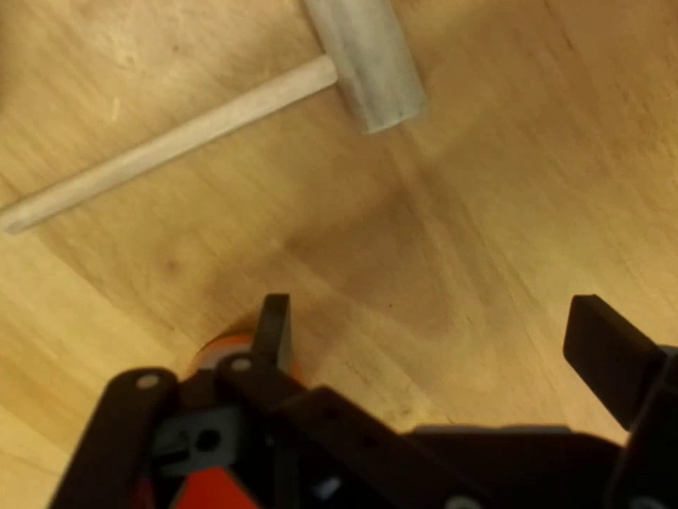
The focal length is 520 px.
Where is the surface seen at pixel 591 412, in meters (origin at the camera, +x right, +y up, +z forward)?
(0.143, -0.090, 0.295)

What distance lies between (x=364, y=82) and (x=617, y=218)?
14.9cm

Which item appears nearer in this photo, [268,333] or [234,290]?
[268,333]

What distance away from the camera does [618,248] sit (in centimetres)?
26.5

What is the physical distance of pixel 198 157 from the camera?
0.228 metres

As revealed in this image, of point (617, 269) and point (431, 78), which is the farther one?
point (617, 269)

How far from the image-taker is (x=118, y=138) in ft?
0.728

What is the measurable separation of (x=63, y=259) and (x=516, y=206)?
214 millimetres

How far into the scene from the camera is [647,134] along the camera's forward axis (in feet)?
0.816

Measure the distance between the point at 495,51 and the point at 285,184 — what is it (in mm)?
110

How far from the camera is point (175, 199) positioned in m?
0.233

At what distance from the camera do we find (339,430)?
8.6 centimetres

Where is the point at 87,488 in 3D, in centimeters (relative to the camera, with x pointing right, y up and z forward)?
(-3.9, -3.6, 8.0)

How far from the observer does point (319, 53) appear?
22.1 centimetres

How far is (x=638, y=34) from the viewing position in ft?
0.768

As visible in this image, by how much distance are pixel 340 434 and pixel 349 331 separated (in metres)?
0.177

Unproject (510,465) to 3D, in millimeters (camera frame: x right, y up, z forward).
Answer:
(29, -36, 87)

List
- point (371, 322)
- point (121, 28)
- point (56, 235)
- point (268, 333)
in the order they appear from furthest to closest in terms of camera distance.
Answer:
point (371, 322)
point (56, 235)
point (121, 28)
point (268, 333)

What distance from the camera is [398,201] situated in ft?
0.803

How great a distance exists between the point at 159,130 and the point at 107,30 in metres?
0.043

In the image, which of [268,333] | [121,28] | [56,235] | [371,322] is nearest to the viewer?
[268,333]

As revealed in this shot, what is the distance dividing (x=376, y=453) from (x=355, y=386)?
7.69 inches

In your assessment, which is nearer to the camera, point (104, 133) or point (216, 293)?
point (104, 133)
